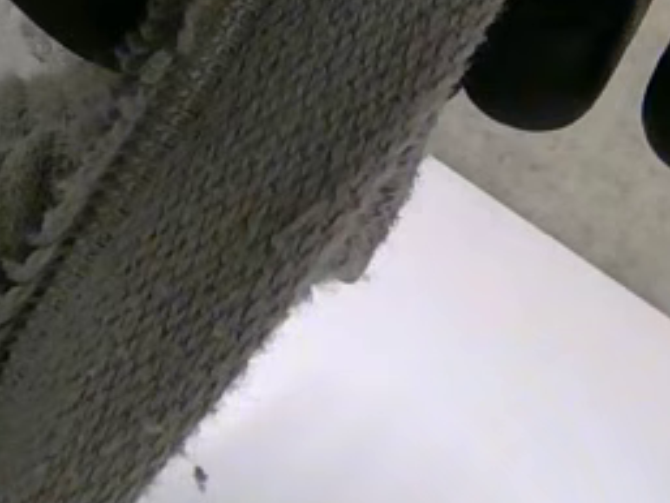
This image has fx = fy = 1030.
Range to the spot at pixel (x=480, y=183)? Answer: I'd estimate 68.7 cm.
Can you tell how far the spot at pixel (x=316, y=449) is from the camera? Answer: 37.2 cm, roughly.
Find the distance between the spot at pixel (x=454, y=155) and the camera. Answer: Around 69.0 cm.
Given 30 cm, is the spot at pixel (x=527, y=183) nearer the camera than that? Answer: no
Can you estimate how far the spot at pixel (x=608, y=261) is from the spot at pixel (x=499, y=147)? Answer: It comes to 10.4 cm.
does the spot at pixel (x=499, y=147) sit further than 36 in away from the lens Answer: no
